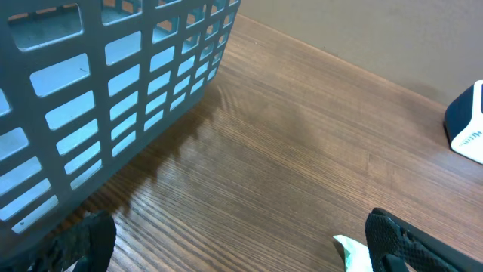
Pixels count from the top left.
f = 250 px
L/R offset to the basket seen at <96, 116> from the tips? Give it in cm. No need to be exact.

left 9 cm

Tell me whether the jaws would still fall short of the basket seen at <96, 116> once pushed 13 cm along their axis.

no

